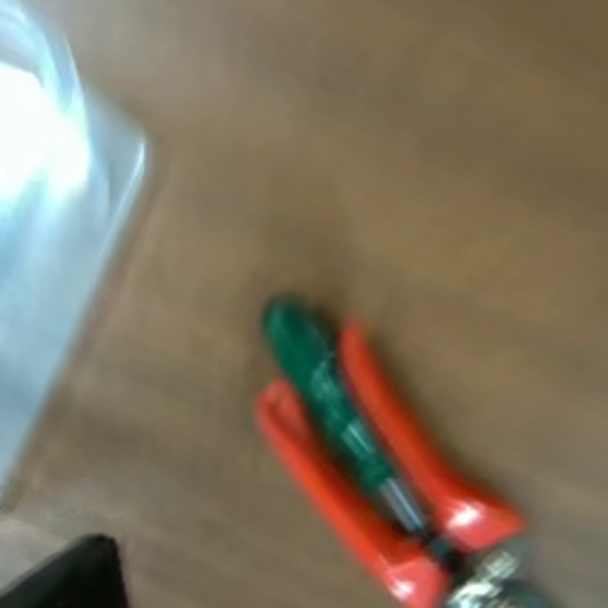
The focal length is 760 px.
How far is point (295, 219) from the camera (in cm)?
27.3
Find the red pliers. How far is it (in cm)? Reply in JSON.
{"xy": [446, 567], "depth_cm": 27.0}
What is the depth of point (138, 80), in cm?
27.1
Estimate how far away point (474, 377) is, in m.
0.275
